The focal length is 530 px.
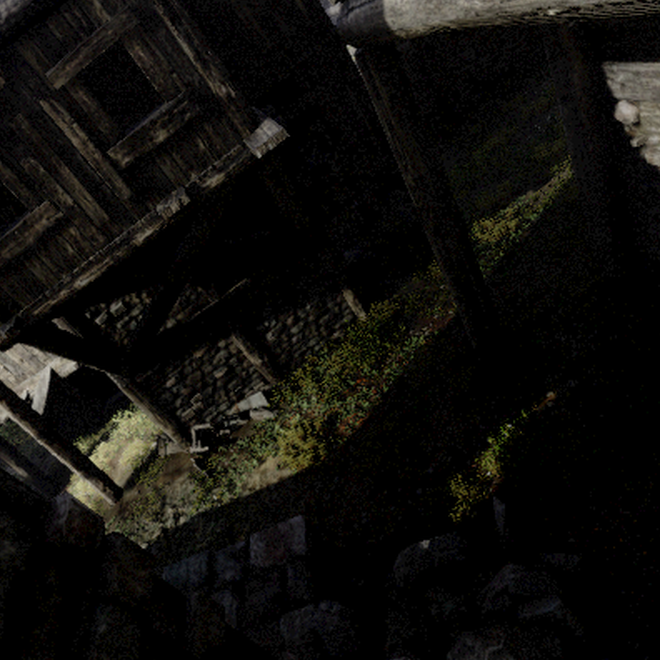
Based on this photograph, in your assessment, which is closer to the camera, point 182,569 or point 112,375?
point 182,569

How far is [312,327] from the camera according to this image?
11.6m

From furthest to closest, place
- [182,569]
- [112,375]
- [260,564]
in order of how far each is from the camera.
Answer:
[112,375], [182,569], [260,564]

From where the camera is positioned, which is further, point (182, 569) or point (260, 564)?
point (182, 569)

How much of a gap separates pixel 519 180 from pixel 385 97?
309 inches

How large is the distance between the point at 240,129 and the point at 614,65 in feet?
14.4

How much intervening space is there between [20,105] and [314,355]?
7457 mm

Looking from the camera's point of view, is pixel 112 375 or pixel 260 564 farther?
pixel 112 375

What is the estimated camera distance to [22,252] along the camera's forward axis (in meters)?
7.00

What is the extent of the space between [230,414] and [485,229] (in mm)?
6845

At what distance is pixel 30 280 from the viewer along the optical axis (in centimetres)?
726

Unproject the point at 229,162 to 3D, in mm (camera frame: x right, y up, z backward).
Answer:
(-1448, 2341, -7428)

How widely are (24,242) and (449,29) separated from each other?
19.8ft

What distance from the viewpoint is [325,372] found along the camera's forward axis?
1129cm

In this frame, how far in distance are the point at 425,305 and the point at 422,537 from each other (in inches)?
201

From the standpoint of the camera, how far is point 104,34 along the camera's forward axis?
631cm

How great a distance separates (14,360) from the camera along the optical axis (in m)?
12.3

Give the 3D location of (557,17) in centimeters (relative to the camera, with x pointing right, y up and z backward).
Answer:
(105, 146, -268)

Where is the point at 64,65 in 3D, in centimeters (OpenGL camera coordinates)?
(-329, 325, -629)

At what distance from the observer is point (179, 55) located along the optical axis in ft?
22.2

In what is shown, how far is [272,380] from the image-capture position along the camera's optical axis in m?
11.8

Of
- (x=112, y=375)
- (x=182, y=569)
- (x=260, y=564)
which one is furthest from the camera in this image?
(x=112, y=375)

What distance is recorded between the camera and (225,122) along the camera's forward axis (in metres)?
7.29
